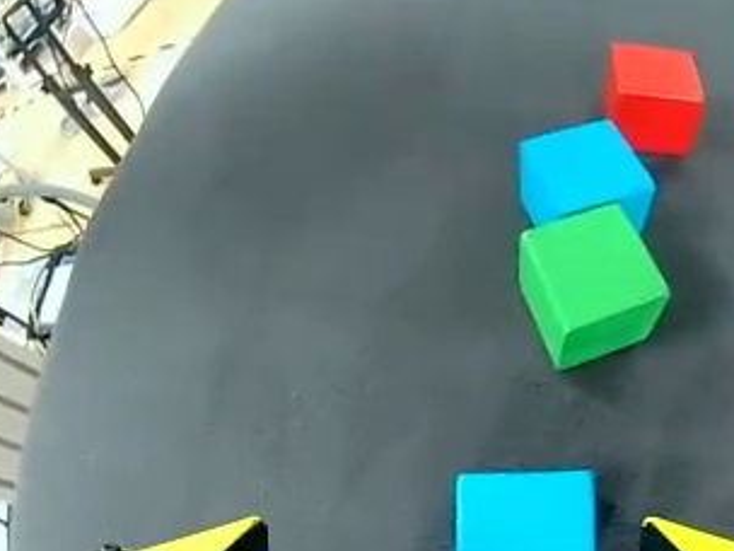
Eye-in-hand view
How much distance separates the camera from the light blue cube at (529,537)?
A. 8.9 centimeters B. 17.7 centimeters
A
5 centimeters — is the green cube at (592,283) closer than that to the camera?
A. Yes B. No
B
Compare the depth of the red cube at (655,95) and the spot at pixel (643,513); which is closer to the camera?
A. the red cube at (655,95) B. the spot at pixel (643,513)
B
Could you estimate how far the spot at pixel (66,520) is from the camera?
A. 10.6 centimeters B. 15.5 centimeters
B
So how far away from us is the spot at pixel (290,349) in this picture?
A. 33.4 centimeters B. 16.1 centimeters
B
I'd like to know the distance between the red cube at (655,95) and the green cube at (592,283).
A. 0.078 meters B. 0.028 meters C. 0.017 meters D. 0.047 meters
A
